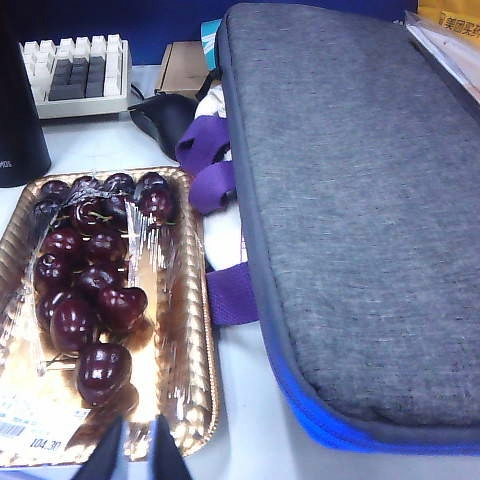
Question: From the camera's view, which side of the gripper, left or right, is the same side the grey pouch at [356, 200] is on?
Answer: right

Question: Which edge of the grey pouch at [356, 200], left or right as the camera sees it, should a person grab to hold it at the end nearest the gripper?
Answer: left

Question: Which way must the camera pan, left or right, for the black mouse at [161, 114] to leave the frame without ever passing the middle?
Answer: right

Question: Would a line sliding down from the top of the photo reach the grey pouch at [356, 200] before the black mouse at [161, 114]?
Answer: no

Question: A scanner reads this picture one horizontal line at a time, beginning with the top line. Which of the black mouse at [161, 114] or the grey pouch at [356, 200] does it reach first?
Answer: the black mouse

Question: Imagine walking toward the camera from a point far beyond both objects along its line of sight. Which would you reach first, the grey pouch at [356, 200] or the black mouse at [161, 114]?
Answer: the black mouse

